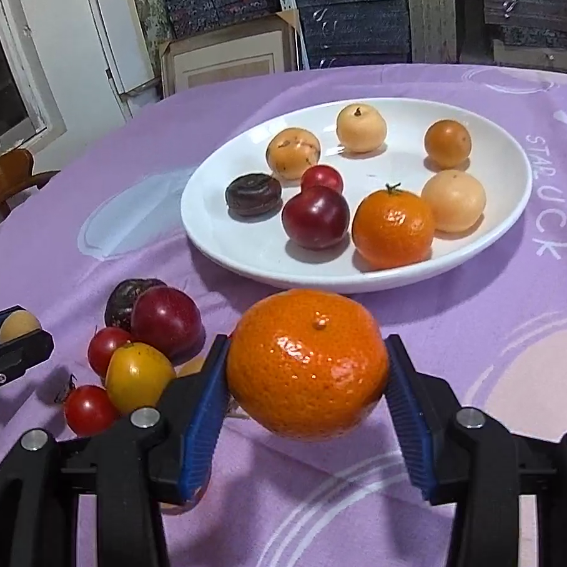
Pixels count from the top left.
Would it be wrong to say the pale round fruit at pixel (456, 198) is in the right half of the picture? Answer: No.
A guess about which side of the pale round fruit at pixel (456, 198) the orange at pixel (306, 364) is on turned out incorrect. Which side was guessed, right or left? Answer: Right.
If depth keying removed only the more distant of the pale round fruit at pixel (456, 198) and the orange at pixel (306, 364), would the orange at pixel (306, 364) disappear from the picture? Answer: No.
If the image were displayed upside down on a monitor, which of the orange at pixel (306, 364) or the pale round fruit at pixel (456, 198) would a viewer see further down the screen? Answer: The pale round fruit.
